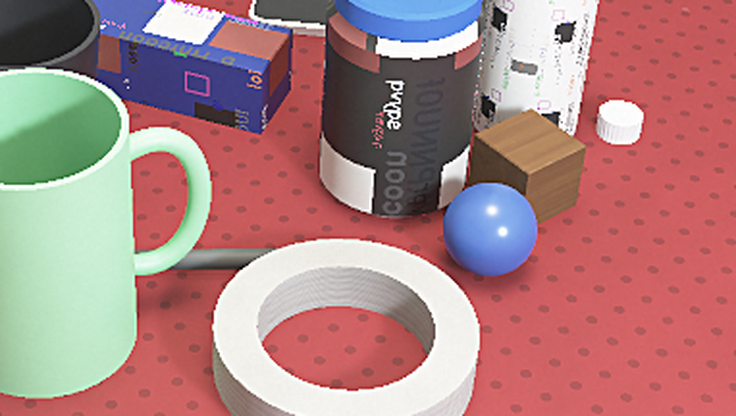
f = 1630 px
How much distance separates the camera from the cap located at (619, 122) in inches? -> 33.1
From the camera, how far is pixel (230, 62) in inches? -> 32.0
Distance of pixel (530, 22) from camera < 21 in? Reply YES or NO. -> NO
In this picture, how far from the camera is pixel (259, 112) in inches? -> 32.5
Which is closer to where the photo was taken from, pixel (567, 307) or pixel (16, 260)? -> pixel (16, 260)
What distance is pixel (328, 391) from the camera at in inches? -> 26.2
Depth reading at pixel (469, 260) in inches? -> 29.2
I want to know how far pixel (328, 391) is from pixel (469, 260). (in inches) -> 4.4
